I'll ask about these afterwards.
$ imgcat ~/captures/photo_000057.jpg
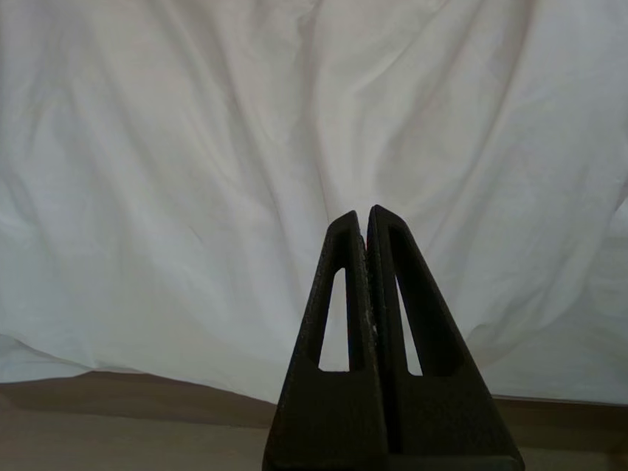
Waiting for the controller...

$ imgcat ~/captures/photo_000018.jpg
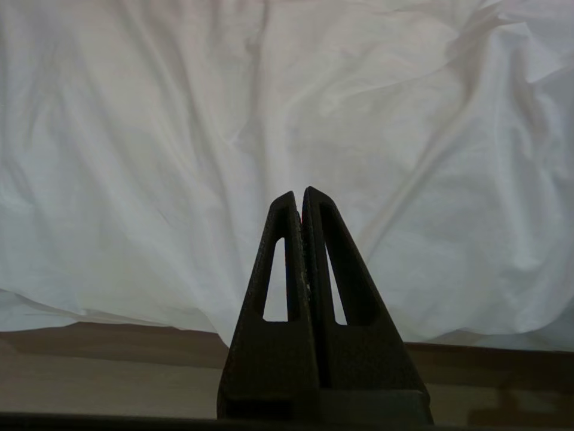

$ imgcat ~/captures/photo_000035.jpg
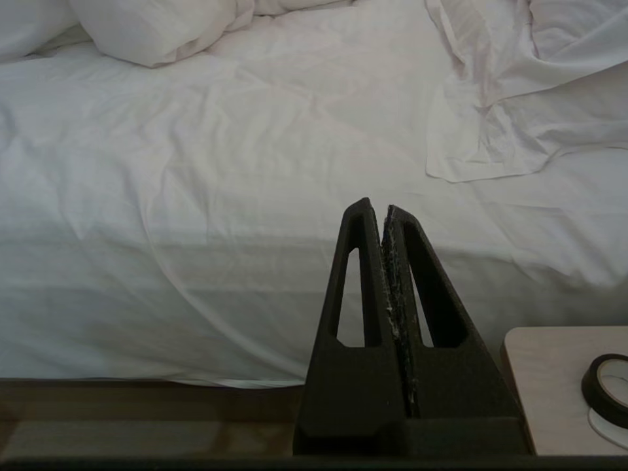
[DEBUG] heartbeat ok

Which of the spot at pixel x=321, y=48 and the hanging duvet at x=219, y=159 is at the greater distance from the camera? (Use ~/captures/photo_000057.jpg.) spot at pixel x=321, y=48
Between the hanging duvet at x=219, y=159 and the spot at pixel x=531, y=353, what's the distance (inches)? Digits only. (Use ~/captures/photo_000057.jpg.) 12.7
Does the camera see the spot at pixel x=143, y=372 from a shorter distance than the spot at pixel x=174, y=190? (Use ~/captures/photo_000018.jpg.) No
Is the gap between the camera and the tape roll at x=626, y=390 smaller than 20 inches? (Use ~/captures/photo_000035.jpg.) Yes
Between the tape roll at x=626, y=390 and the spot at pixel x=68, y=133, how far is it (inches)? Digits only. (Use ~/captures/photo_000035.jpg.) 24.2
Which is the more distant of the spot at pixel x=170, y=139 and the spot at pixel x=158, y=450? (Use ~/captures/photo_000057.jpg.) spot at pixel x=158, y=450
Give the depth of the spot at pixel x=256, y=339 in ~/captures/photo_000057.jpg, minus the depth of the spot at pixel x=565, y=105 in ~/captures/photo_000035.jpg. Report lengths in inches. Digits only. -2.8
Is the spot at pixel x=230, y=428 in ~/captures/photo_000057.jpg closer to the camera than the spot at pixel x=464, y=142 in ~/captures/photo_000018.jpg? No
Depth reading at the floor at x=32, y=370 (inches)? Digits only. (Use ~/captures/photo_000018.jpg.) 35.4
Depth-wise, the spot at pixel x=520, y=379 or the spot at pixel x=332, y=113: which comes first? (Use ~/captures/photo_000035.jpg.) spot at pixel x=520, y=379
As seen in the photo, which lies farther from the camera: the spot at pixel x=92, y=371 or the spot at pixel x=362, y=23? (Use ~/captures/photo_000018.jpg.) spot at pixel x=92, y=371
